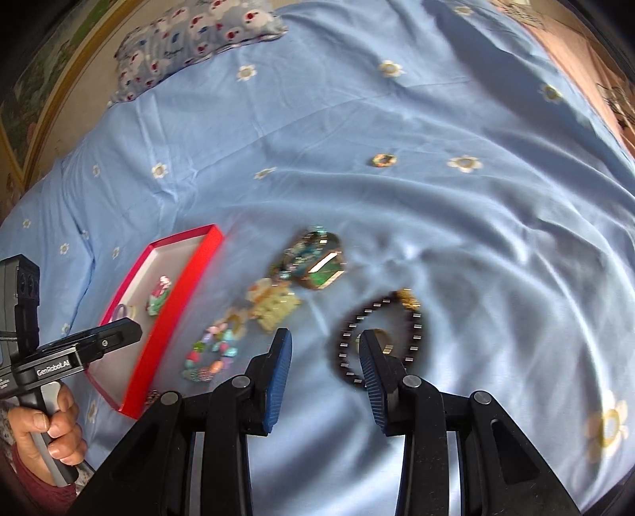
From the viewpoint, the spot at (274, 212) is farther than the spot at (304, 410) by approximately 16.6 centimeters.
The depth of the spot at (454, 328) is 13.6 centimeters.
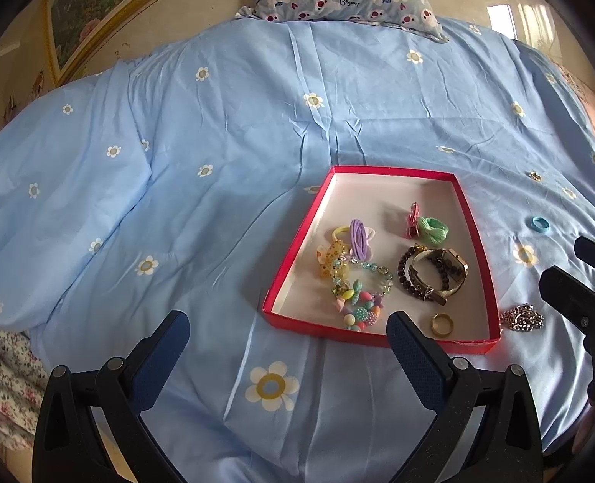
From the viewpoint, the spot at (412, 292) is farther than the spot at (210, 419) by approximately 5.1 centimeters.
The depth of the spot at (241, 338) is 21.3 centimeters.
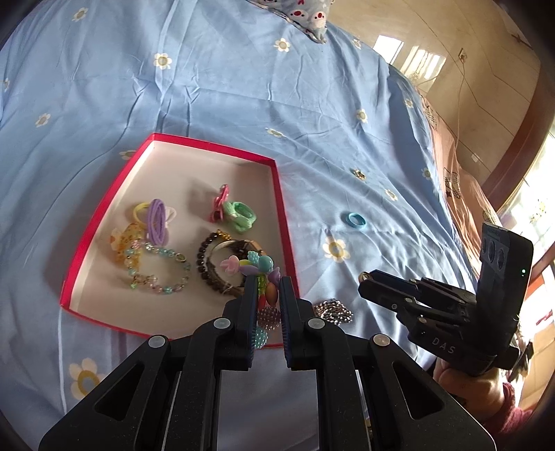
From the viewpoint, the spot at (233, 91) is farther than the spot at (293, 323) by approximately 36.1 centimeters.
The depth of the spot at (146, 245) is 17.7 centimeters.
